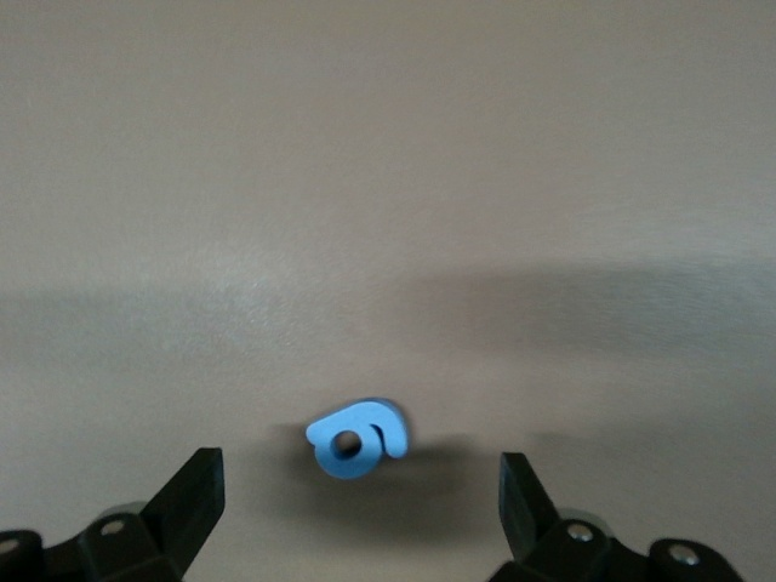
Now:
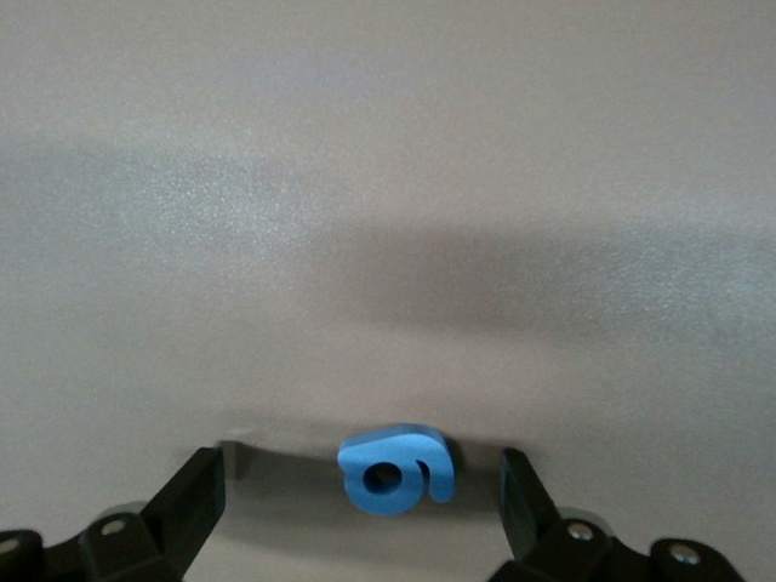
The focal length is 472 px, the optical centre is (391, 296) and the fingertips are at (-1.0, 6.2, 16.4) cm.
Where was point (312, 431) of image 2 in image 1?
[286, 415]
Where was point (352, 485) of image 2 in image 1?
[321, 455]
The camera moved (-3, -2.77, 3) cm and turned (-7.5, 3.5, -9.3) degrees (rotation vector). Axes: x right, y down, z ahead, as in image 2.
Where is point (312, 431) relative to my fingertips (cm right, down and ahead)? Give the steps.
Match in image 1: (286, 415)
Lens distortion: small
Corrected for the turn = (286, 415) rotated by (7.5, -3.5, 9.3) degrees = (245, 332)
Parallax in y = 332 - 431 = -99 px
Pixels from centre = 332 - 296 = 36 px
Depth = (focal length * move down - pixels from centre * move ahead) / parallax = (472 * (-2.77) - 36 * 3) / (-99) = (-1307.44 - 108) / (-99) = -1415.44 / (-99) = 14.3 cm
Right of the camera = (x - centre x) * depth / focal length = (312 - 391) * 14.3 / 472 = -2.4 cm
Down from the camera = (y - centre y) * depth / focal length = (431 - 296) * 14.3 / 472 = 4.1 cm
From the fingertips = (right, down, depth) - fingertips = (-2.4, 4.1, 14.3) - (-1.0, 6.2, 16.4) = (-1.4, -2.1, -2.1) cm
Would the fingertips close on that exact spot? no
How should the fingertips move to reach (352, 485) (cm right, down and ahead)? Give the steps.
Match in image 1: (321, 455)
Lens distortion: small
Corrected for the turn = (321, 455) rotated by (7.5, -3.5, 9.3) degrees = (275, 375)
Parallax in y = 375 - 485 = -110 px
Pixels from centre = 375 - 296 = 79 px
Depth = (focal length * move down - pixels from centre * move ahead) / parallax = (472 * (-2.77) - 79 * 3) / (-110) = (-1307.44 - 237) / (-110) = -1544.44 / (-110) = 14.0 cm
Right of the camera = (x - centre x) * depth / focal length = (352 - 391) * 14.0 / 472 = -1.2 cm
Down from the camera = (y - centre y) * depth / focal length = (485 - 296) * 14.0 / 472 = 5.6 cm
From the fingertips = (right, down, depth) - fingertips = (-1.2, 5.6, 14.0) - (-1.0, 6.2, 16.4) = (-0.2, -0.6, -2.4) cm
Would the fingertips close on that exact spot? yes
